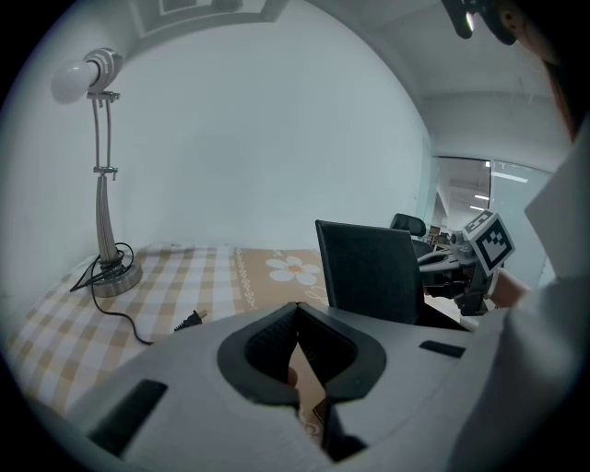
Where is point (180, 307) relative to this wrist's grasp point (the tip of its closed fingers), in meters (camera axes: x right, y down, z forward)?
(-0.220, 0.077, 0.087)

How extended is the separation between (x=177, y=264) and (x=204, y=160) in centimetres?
32.5

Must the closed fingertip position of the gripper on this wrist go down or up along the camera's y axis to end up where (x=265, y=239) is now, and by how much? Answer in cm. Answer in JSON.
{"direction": "up", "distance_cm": 4.4}

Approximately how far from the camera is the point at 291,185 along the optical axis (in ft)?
1.738

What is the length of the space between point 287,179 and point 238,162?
19.0 cm

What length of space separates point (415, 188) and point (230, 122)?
1749 mm

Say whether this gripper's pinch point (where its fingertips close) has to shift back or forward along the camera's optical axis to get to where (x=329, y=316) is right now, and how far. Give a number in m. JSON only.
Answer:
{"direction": "back", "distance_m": 0.028}

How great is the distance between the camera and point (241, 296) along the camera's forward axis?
10.74 inches

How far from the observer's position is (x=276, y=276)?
1.230 feet

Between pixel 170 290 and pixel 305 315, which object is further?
pixel 170 290

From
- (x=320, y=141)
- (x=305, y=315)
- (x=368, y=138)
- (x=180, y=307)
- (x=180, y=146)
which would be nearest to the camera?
(x=305, y=315)

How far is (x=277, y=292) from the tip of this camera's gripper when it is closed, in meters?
0.216

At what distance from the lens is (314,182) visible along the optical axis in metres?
0.574

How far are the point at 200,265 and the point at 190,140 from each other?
0.390 meters

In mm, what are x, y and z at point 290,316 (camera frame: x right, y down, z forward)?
(-3, 58, 93)

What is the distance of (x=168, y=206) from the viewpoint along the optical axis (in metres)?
0.347

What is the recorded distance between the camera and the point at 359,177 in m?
0.699

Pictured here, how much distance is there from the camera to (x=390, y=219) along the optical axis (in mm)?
1010

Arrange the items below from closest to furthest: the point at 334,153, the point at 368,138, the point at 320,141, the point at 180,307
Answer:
the point at 180,307 < the point at 320,141 < the point at 334,153 < the point at 368,138

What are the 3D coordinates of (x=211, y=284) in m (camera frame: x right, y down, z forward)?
(-0.193, 0.110, 0.285)

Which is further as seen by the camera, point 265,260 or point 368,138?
point 368,138

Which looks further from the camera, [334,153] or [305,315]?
[334,153]

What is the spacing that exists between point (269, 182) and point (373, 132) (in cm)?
75.8

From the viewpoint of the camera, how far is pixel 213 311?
0.216 meters

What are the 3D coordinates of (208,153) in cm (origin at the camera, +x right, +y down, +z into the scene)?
(-27.4, -26.7, 36.2)

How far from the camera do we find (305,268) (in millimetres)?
443

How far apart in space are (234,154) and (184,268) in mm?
384
